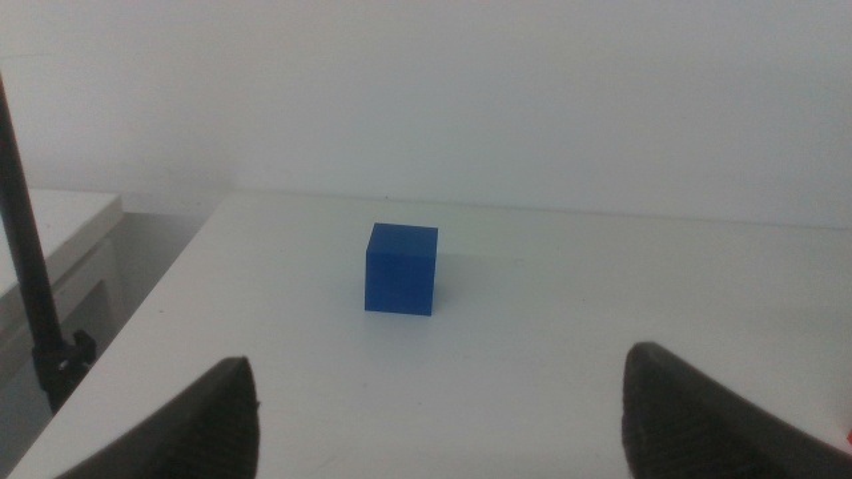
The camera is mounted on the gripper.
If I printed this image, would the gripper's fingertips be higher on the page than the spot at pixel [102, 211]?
no

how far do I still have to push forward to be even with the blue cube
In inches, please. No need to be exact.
approx. 12 inches

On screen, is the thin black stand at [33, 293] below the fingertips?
no

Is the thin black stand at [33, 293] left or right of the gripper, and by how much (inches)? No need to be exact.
left: 11 inches

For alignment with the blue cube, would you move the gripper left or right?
left

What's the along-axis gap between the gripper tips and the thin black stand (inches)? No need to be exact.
approx. 12 inches

